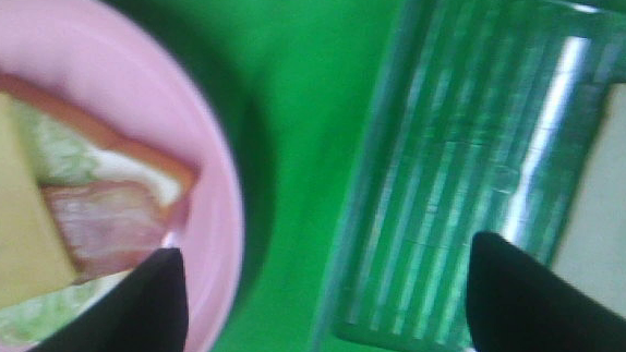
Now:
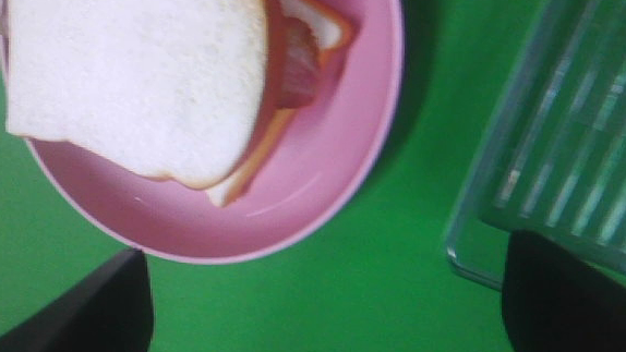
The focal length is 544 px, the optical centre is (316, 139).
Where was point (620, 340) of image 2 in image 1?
on the gripper
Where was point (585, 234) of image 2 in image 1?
[426, 336]
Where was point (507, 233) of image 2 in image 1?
[361, 345]
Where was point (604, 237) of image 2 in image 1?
[441, 335]
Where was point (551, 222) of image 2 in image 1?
[397, 330]
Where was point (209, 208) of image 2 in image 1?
out of view
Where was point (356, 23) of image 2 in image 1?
[195, 170]
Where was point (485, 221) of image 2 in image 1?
[341, 337]
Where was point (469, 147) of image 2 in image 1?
[317, 271]
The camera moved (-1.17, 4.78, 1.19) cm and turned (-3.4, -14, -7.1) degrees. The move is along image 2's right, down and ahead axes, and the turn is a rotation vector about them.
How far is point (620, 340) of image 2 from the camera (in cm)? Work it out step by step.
In image 1: it moves with the camera, so can't triangulate
Depth ≈ 7.7 cm
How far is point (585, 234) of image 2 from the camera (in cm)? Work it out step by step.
In image 1: (426, 336)
Lens distortion: small
Corrected for the turn = (426, 336) rotated by (3.4, 14, 7.1) degrees = (544, 335)
Shift in y = 335 − 234 = 101 px
Pixels from centre = 335 − 139 = 196 px
Depth = (focal length × move down − pixels from centre × move ahead) ÷ shift = (544 × 4.78 − 196 × 1.19) ÷ 101 = (2600.32 − 233.24) ÷ 101 = 2367.08 ÷ 101 = 23.4 cm
